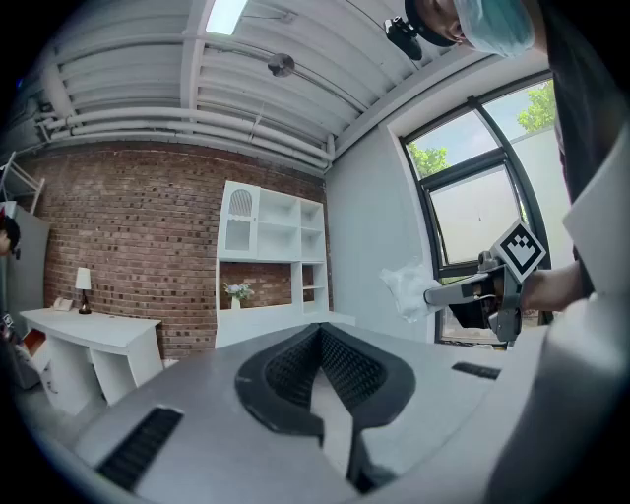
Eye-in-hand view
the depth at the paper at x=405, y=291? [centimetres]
about 23.2 cm
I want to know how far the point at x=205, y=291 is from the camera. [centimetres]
about 114.4 cm
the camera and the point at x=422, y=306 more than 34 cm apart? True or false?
false
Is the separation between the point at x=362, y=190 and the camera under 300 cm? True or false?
true
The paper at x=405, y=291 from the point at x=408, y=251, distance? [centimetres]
about 110.5 cm
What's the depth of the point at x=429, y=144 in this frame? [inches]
about 45.9 in
